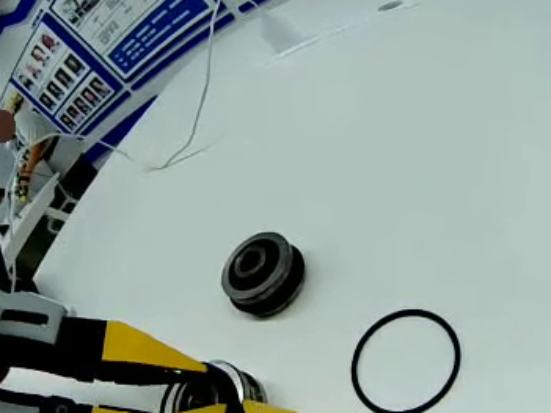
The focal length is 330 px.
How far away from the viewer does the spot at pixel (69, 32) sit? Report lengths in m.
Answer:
~2.214 m
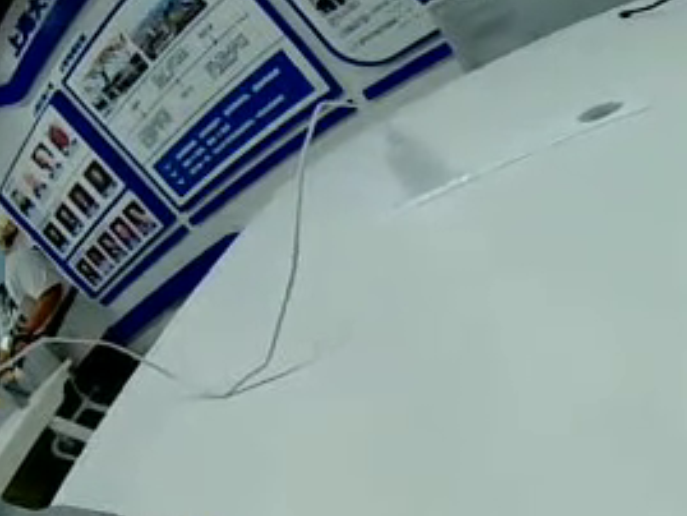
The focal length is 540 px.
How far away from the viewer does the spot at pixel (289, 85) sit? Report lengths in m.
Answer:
~2.357 m
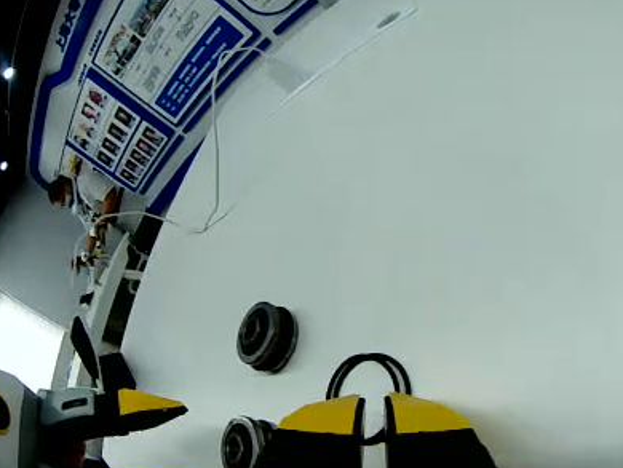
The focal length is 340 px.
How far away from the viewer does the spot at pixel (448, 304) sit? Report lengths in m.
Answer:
~0.136 m
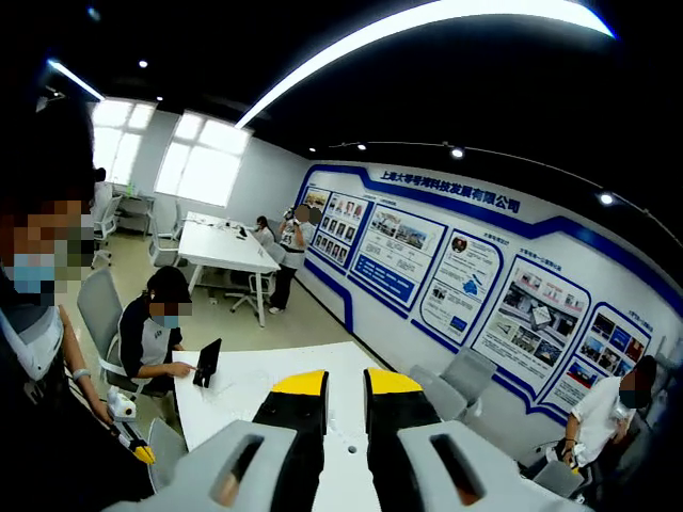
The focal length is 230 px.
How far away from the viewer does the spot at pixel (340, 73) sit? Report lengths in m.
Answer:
~1.713 m
